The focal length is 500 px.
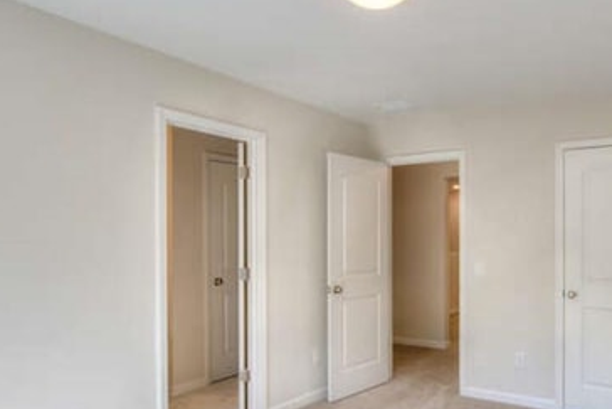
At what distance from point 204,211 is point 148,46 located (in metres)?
1.99

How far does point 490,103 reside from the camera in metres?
3.99

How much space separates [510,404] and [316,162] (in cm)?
258

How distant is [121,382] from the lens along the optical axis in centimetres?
294

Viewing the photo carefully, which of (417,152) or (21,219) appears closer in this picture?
(21,219)

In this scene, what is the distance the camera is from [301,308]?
4.05 metres

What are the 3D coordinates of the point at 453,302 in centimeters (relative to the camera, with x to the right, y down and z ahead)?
(213, 141, 688)

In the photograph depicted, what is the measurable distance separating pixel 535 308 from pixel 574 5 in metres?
2.36

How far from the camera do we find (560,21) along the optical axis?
2432 mm

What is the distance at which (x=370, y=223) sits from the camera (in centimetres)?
454

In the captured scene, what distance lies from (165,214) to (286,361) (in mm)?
1491

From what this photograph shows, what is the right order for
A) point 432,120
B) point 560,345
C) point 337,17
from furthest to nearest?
1. point 432,120
2. point 560,345
3. point 337,17

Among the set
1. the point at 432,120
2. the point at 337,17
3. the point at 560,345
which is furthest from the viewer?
the point at 432,120

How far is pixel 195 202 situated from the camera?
16.1ft

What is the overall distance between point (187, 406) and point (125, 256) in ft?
5.83

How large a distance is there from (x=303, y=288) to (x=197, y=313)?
1241mm

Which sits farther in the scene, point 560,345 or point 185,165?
point 185,165

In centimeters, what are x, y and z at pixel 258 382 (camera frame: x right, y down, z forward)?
(-33, 131, 366)

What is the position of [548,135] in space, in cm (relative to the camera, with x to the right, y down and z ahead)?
(193, -55, 378)

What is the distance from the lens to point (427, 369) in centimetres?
503

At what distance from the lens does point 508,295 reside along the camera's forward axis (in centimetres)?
388

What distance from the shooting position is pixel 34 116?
8.94ft
